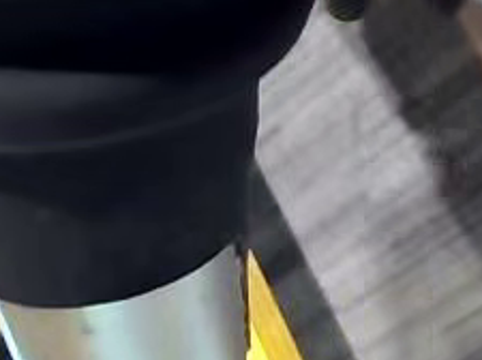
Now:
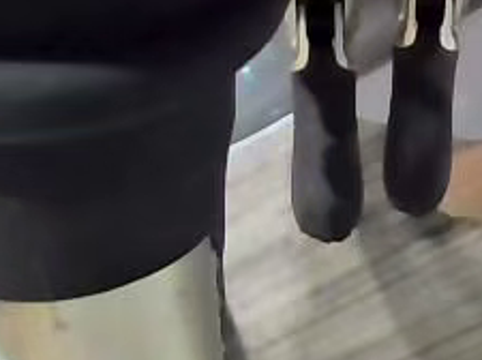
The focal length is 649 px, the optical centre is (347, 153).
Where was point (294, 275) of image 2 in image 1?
[373, 231]
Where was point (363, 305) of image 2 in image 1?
[447, 251]
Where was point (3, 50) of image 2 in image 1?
on the gripper
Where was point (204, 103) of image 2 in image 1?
on the gripper
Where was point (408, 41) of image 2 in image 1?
moved
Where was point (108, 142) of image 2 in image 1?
on the gripper
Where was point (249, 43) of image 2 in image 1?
on the gripper
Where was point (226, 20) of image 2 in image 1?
on the gripper
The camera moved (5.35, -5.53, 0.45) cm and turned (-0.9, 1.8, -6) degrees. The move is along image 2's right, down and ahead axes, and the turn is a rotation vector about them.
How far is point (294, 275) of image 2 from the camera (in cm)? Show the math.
Same point in image 1: (373, 231)
Lens distortion: small
With the camera's turn undone = (373, 231) rotated by (0.9, -1.8, 6) degrees = (345, 222)
Shift in y = 222 - 275 = -53 px
Pixels from centre = 222 - 153 = 69 px
Depth = (focal length * move down - pixels from centre * move ahead) / shift = (649 * (-5.53) - 69 * 0.45) / (-53) = (-3588.97 - 31.05) / (-53) = -3620.02 / (-53) = 68.3 cm
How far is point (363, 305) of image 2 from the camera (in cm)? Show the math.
Same point in image 1: (447, 251)
Lens distortion: small
With the camera's turn undone = (447, 251) rotated by (0.9, -1.8, 6) degrees = (416, 249)
Shift in y = 249 - 305 = -56 px
Pixels from centre = 249 - 153 = 96 px
Depth = (focal length * move down - pixels from centre * move ahead) / shift = (649 * (-5.53) - 96 * 0.45) / (-56) = (-3588.97 - 43.2) / (-56) = -3632.17 / (-56) = 64.9 cm
